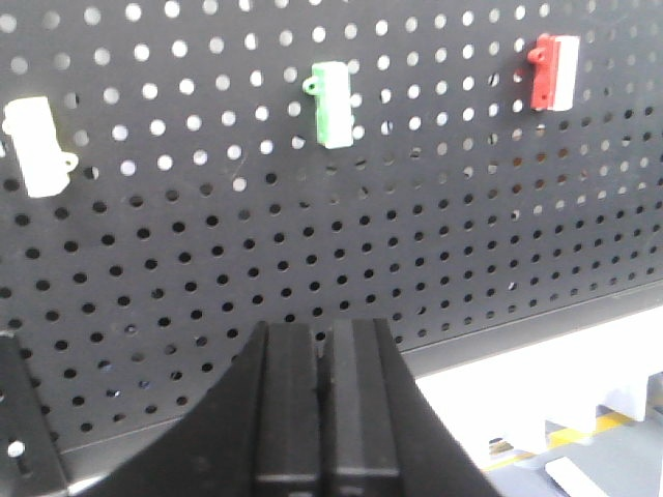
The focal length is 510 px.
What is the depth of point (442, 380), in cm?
31.9
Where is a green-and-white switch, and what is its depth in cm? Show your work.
Pixel: (327, 85)
Opposite edges: (324, 63), (332, 148)
Apparent span = sqrt((332 - 324)^2 + (148 - 63)^2) = 85 px
Physical span: about 4.0 cm
Depth = focal length * physical span / apparent span = 510 * 4.0 / 85 = 24.0 cm
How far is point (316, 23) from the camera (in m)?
0.247
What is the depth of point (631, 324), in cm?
35.2
